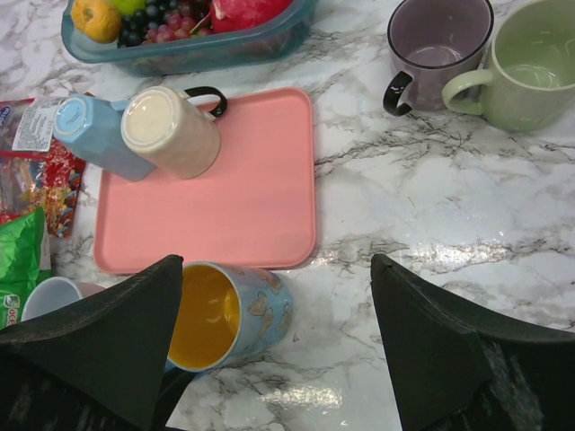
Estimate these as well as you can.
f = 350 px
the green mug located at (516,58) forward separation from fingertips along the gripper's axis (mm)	264
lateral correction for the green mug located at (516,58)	right
